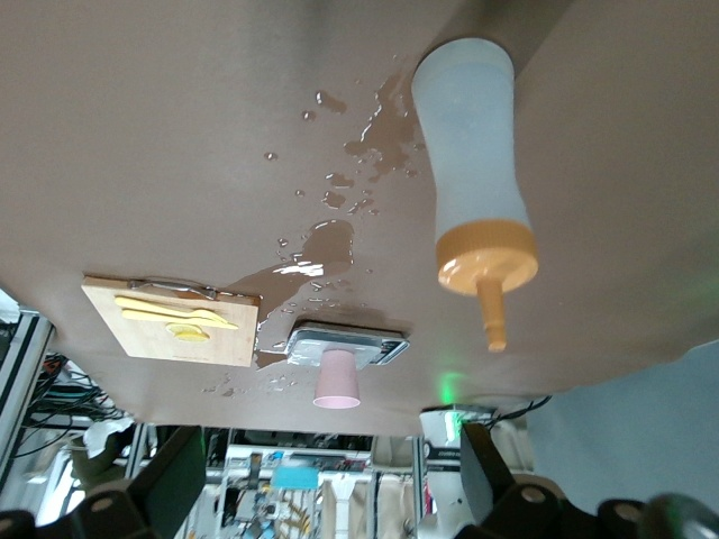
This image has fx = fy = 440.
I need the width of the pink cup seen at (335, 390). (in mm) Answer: 62 mm
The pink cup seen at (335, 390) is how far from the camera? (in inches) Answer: 26.8 in
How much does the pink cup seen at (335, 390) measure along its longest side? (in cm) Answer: 9.4 cm
